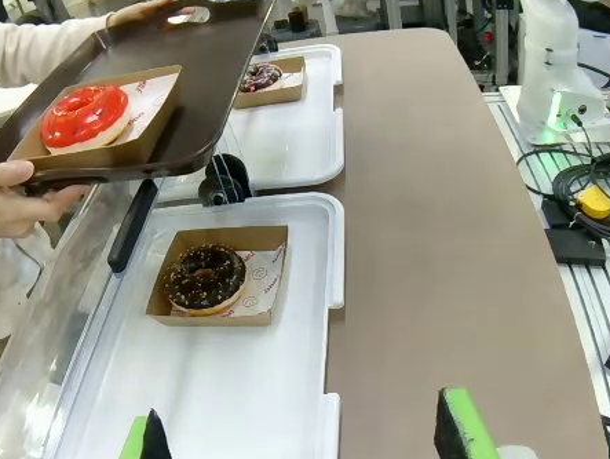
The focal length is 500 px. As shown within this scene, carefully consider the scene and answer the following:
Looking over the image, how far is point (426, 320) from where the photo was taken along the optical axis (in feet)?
1.61

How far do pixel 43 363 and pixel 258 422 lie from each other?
206mm

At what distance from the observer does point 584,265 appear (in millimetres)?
684

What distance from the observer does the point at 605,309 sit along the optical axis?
0.62 m

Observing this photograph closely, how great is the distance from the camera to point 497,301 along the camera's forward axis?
494 mm

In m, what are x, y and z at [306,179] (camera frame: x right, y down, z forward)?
(0.002, -0.064, 0.646)

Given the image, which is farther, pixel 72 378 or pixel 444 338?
pixel 444 338

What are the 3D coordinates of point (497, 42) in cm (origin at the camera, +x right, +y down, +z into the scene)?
(102.5, -99.0, 238.1)

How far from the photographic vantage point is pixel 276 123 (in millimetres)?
801

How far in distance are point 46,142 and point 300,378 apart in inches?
12.88

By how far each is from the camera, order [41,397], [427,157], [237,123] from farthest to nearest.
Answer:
[237,123]
[427,157]
[41,397]

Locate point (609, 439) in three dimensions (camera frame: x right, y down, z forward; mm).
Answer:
(363, 233, 471)

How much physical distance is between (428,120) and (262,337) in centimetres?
45.0

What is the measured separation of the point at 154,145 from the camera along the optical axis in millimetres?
412

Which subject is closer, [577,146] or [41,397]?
[41,397]

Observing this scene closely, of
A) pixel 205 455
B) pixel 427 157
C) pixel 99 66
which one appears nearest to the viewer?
pixel 205 455

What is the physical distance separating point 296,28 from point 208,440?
2.57 meters

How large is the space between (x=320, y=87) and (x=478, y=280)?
491 millimetres

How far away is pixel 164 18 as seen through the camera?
2.069ft

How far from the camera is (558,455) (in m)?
0.36

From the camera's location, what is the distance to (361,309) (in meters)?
0.51

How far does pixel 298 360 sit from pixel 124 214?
214 millimetres

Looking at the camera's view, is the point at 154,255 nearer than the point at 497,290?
No
